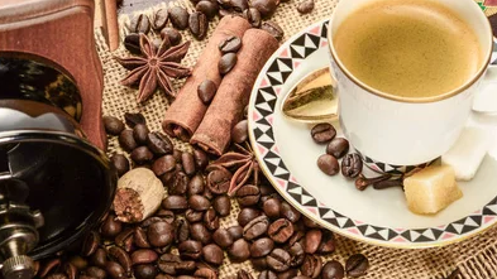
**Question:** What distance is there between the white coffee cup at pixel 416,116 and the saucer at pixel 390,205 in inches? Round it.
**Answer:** Around 2 inches

